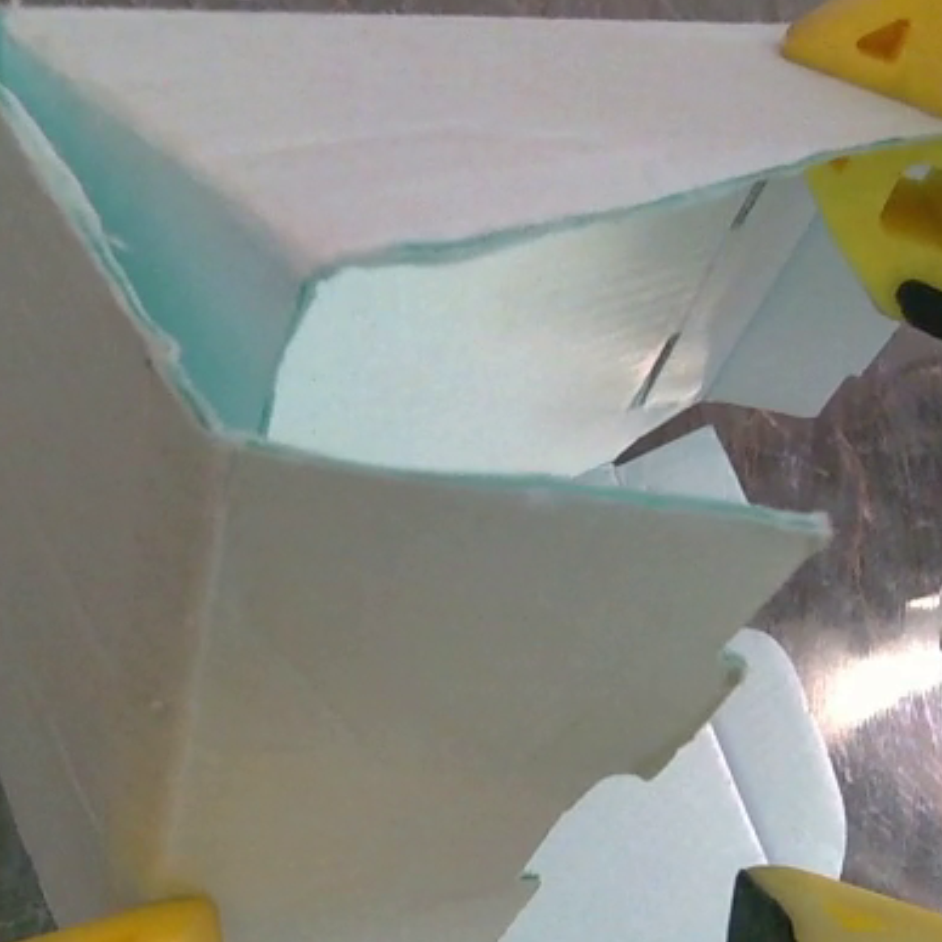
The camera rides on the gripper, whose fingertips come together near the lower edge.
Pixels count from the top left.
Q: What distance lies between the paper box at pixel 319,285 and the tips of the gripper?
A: 6.4 centimetres
